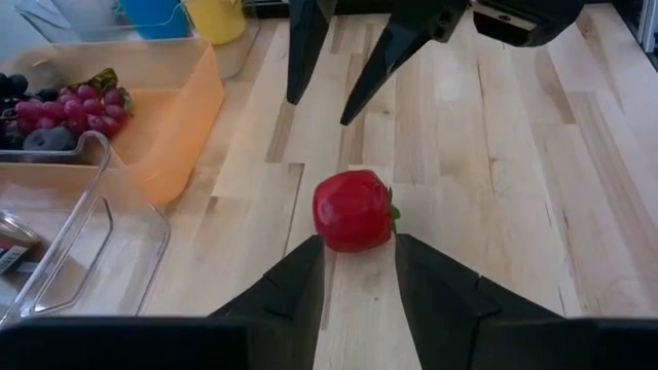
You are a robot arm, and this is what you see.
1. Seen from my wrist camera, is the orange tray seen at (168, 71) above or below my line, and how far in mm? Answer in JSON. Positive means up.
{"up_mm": 51}
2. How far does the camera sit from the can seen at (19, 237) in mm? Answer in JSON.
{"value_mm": 277}
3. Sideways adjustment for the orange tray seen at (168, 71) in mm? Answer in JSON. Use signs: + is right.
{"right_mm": -212}
